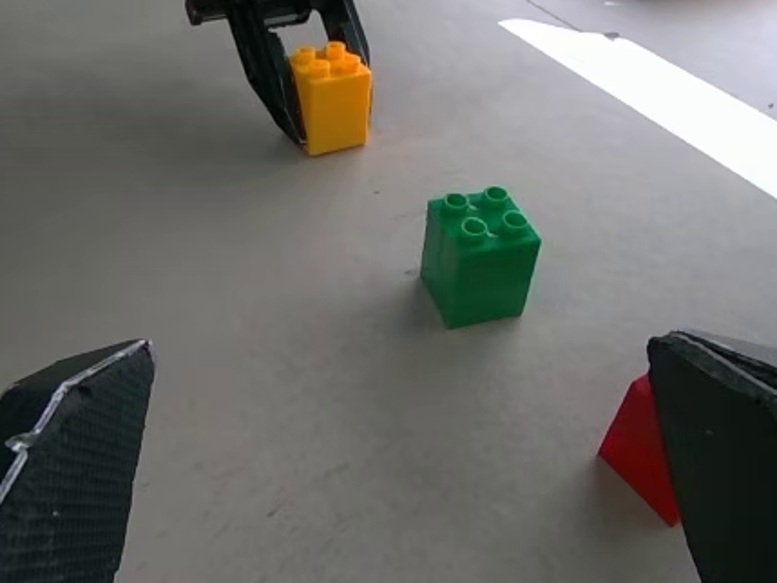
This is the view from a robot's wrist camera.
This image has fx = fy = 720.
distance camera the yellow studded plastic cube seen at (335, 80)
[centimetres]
Roughly 31.6 centimetres.

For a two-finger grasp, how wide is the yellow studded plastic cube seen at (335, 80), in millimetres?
Roughly 32 millimetres.

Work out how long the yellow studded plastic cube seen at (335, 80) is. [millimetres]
Roughly 46 millimetres.

